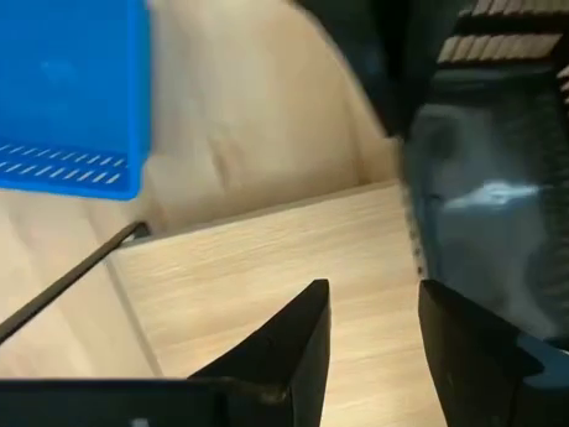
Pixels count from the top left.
(1) I need to center on the blue basket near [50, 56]. Shift left or right?
Solution: left
(2) Gripper-frame vertical error to the blue basket? (Unit: centimetres)
Solution: 6.6 up
(3) What depth would a depth sensor at the camera report for the blue basket? (Unit: centimetres)
Solution: 22.8
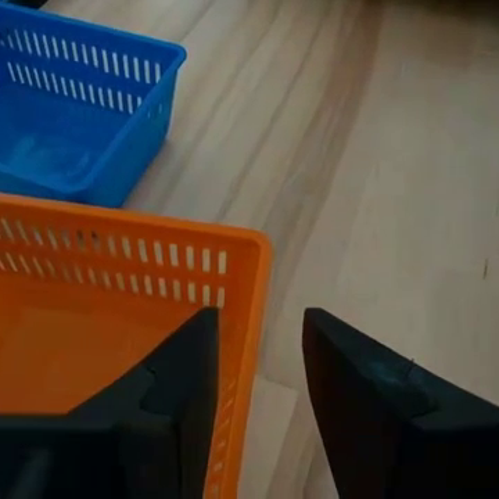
(4) I need to center on the orange basket near [20, 295]. Shift left or right?
Solution: left
(5) Gripper-frame vertical error to the blue basket near [17, 99]? (Unit: centimetres)
Solution: 5.1 up
(6) What depth would a depth sensor at the camera report for the blue basket near [17, 99]? (Unit: centimetres)
Solution: 30.3
